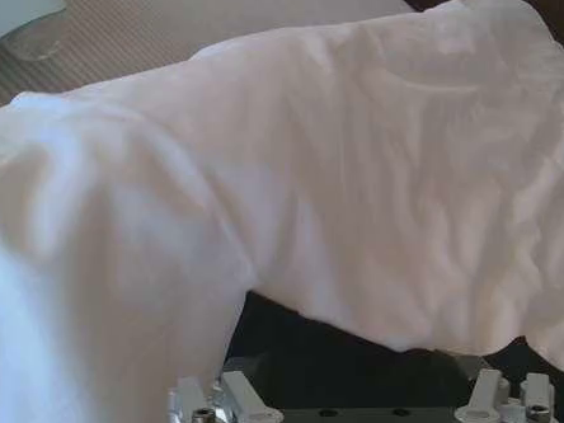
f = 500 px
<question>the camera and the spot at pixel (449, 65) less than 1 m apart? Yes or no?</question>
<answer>yes</answer>
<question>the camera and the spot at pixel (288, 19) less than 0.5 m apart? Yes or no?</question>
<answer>no</answer>
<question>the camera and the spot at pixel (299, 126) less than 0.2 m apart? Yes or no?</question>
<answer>no</answer>
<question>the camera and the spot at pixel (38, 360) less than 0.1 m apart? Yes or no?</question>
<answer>no</answer>
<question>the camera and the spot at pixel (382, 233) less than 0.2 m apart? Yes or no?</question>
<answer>no</answer>
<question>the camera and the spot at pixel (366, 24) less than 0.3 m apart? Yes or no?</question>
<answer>no</answer>
